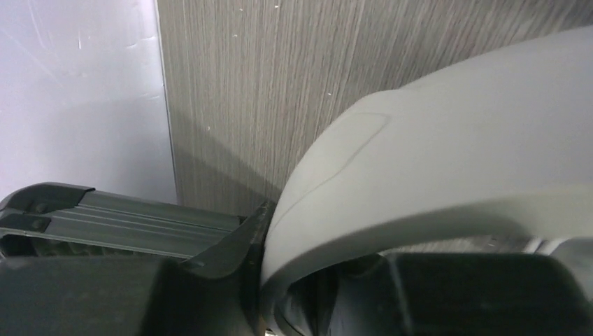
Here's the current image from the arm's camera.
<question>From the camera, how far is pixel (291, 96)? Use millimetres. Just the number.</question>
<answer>233</answer>
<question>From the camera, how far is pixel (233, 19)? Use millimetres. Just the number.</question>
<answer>236</answer>
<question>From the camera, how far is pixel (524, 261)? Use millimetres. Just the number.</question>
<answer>33</answer>
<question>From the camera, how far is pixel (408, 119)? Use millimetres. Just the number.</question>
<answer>69</answer>
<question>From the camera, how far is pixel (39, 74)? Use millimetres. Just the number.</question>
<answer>265</answer>
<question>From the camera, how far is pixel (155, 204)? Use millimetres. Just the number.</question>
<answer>234</answer>
